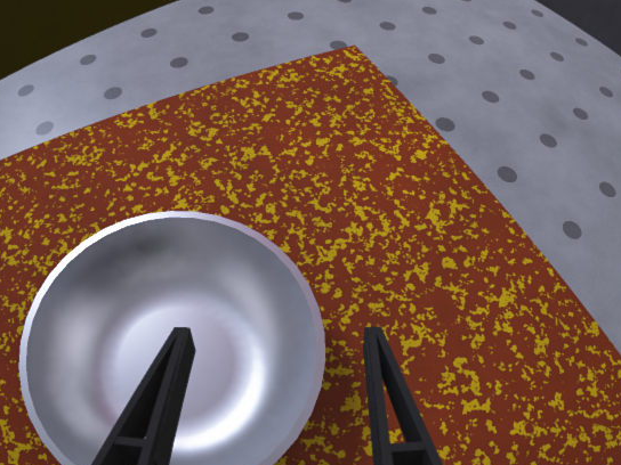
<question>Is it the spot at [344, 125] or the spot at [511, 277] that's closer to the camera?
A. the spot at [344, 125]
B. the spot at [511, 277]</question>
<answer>B</answer>
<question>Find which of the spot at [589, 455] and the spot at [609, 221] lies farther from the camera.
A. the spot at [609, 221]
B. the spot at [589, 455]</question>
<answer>A</answer>
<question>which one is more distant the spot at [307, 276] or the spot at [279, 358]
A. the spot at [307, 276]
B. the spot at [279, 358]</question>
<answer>A</answer>
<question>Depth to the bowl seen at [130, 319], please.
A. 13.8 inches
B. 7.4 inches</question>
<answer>B</answer>
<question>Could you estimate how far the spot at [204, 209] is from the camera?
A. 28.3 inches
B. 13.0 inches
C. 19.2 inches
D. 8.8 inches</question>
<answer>D</answer>
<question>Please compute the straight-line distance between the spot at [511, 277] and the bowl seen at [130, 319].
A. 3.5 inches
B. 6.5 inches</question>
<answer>B</answer>
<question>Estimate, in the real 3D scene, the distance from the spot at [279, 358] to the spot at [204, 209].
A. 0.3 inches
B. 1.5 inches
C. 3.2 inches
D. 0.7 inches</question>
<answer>C</answer>
